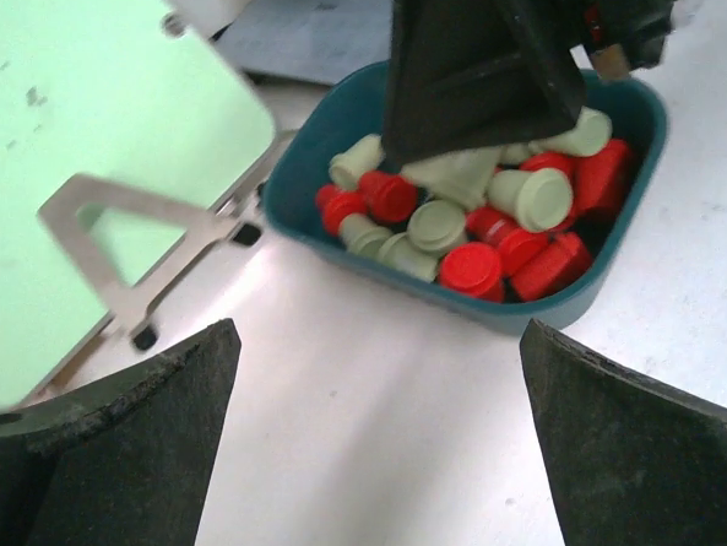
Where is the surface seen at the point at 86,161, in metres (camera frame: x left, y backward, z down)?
(0.215, -0.364, -0.086)

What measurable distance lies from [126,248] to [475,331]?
0.918 ft

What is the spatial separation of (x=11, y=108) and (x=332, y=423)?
0.33m

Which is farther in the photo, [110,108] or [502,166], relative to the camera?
[110,108]

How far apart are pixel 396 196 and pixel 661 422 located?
28.3 cm

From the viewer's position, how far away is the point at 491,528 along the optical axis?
249 mm

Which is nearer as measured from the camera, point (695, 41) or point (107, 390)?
point (107, 390)

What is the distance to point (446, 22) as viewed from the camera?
0.14 meters

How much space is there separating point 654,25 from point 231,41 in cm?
50.7

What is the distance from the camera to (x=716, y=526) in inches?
2.70

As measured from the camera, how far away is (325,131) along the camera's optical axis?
0.39m

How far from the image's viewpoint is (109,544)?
7.7 centimetres

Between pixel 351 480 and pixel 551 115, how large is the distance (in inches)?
9.35

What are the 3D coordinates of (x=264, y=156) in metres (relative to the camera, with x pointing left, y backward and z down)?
(0.084, -0.406, -0.099)

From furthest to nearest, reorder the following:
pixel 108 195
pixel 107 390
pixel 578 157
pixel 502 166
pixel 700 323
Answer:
pixel 108 195
pixel 502 166
pixel 578 157
pixel 700 323
pixel 107 390

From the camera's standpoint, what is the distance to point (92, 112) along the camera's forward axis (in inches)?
14.17

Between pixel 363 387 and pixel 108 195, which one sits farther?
pixel 108 195

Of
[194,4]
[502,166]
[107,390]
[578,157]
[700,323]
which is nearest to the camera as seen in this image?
[107,390]

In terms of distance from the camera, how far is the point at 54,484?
0.06 meters

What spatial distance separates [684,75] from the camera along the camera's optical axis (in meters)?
0.33

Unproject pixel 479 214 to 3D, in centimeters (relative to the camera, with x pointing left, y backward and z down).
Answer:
(-7.3, -30.4, -3.7)

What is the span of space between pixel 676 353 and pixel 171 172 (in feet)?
1.21

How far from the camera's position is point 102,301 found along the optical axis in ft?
1.25
